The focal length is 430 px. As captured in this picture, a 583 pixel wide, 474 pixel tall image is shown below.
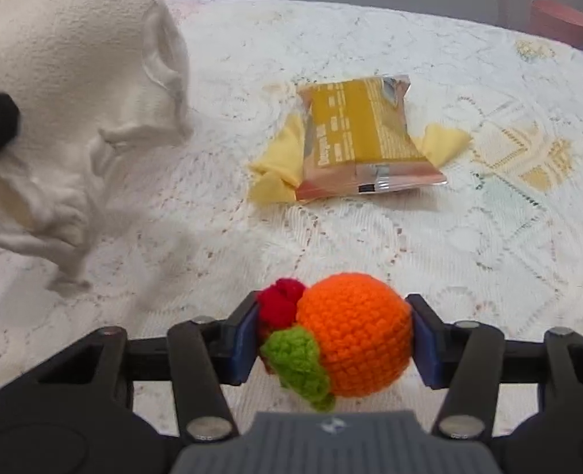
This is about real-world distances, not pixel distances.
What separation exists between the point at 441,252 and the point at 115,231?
0.628ft

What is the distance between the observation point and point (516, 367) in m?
0.08

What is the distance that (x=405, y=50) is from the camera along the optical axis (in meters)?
0.40

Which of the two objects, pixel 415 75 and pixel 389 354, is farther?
pixel 415 75

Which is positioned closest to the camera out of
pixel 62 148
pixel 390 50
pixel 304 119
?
pixel 62 148

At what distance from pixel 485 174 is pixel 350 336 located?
20.6 cm

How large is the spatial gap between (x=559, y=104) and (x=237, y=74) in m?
0.30

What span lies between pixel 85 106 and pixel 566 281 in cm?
25.4

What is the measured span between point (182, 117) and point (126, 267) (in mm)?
93

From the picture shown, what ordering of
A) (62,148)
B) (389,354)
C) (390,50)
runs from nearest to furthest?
(389,354), (62,148), (390,50)

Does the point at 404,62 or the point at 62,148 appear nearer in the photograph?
the point at 62,148

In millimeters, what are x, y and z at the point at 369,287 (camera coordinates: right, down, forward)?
(22, 15, 122)

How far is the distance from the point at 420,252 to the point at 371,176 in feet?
0.17

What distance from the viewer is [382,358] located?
0.11 m

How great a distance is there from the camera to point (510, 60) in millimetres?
388

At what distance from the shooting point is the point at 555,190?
254 millimetres

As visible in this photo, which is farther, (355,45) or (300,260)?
(355,45)

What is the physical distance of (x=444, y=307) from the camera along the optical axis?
0.20 m

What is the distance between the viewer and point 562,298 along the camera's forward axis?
198 millimetres

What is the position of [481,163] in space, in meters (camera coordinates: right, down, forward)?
(0.132, -0.050, 0.276)

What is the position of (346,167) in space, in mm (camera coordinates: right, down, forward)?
(31, -39, 241)

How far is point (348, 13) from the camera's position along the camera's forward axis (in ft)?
1.53

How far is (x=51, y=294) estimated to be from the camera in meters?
0.22
